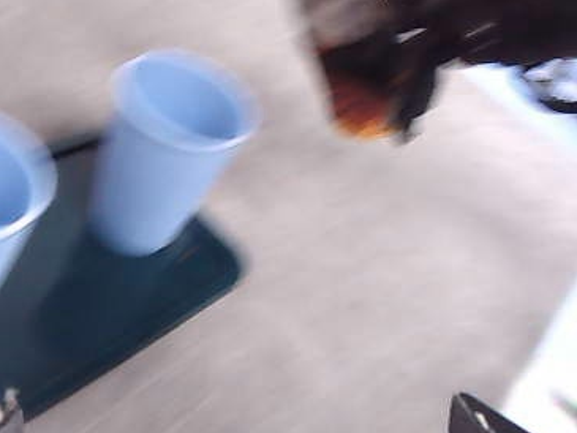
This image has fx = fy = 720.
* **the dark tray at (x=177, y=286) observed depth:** 48.2 cm
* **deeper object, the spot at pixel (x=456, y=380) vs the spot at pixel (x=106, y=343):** The spot at pixel (x=456, y=380)
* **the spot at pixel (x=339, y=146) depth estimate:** 72.8 cm
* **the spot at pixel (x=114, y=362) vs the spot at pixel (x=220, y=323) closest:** The spot at pixel (x=114, y=362)
